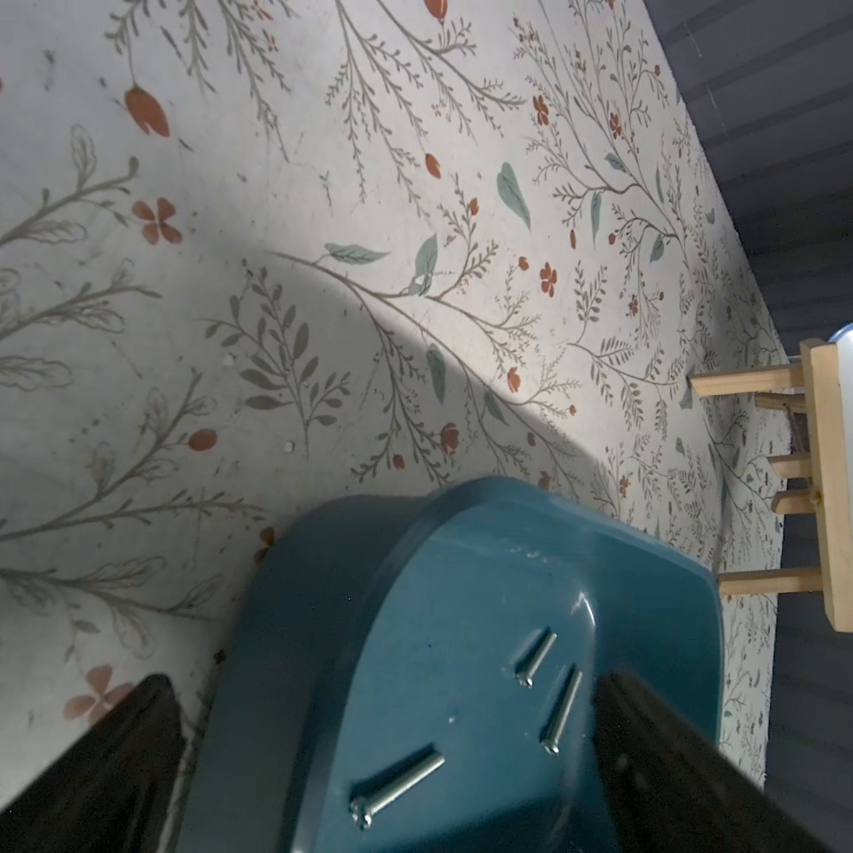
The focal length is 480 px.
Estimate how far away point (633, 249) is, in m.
0.317
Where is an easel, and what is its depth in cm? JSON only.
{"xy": [812, 374], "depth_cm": 32.8}
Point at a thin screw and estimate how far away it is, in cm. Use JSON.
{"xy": [366, 807], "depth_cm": 16.0}
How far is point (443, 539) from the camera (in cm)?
18.8
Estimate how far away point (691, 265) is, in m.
0.388
